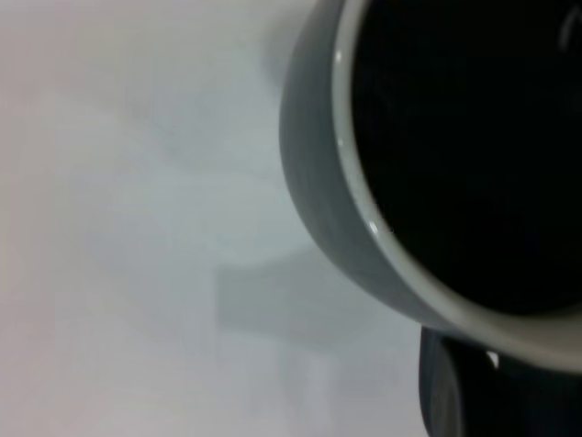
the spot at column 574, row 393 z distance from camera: 11 cm
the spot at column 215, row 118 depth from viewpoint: 19 cm
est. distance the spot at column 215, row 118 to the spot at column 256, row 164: 2 cm
